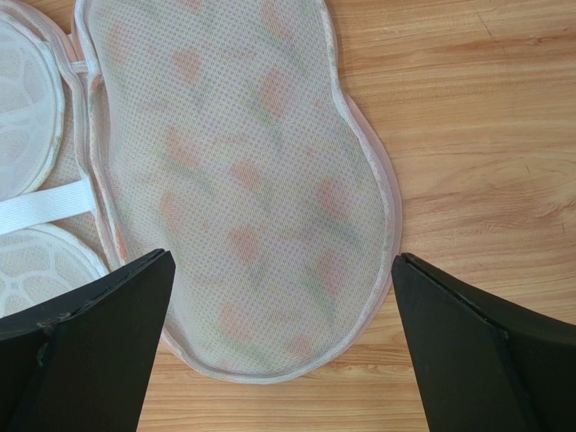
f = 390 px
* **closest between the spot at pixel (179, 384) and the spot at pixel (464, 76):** the spot at pixel (464, 76)
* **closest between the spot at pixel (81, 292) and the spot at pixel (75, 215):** the spot at pixel (81, 292)
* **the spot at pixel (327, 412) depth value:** 262 mm
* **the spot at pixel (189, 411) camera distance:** 279 mm
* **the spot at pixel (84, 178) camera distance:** 264 mm
